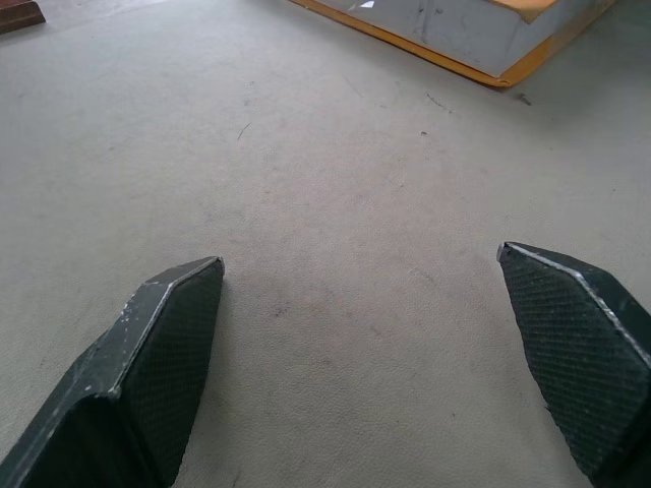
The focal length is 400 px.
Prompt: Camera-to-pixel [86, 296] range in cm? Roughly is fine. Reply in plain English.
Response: It's roughly 10 centimeters from the lens.

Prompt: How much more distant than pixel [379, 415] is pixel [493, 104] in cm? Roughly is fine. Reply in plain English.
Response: 8 centimeters, approximately.

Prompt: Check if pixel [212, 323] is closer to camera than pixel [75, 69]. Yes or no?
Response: yes

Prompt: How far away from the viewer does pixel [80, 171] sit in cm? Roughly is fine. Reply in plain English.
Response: 13 centimeters from the camera.

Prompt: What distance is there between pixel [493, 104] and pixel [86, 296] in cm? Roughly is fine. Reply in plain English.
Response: I'd say 16 centimeters.

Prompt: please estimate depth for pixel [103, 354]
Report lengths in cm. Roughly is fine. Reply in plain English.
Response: The depth is 6 centimeters.

